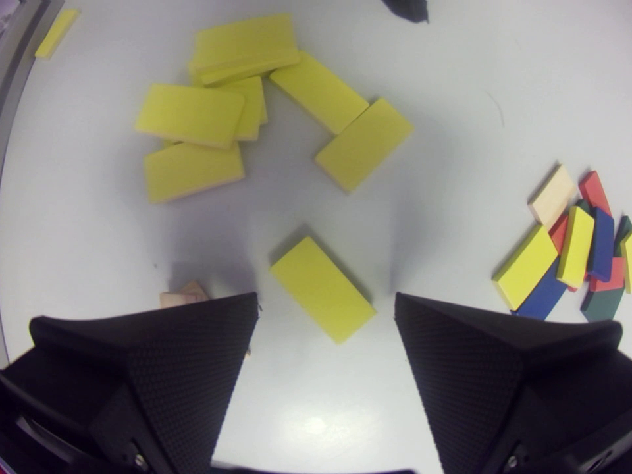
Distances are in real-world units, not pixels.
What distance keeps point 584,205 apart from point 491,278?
0.082 metres

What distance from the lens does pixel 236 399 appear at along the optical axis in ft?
0.398

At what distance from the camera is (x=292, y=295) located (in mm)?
117

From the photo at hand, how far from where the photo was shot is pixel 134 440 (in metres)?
0.044

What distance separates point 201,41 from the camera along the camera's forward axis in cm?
9.8

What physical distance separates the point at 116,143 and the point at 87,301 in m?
0.081

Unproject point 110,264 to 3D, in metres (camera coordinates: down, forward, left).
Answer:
(0.015, 0.120, 0.098)

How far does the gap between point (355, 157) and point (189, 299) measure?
87 mm

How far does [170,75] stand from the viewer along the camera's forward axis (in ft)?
0.398

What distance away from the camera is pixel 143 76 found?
0.396ft

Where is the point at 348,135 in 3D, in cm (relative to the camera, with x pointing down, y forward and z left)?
(-4.2, 11.9, -1.3)

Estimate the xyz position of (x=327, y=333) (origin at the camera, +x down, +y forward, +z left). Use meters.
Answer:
(0.039, 0.117, -0.004)

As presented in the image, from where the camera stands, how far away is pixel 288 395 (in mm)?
122

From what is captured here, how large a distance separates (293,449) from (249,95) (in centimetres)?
16.2

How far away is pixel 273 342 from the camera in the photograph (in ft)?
0.401

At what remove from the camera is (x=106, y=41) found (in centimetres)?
12.0

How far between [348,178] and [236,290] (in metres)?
0.065

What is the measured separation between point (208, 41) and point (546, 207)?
0.589 ft
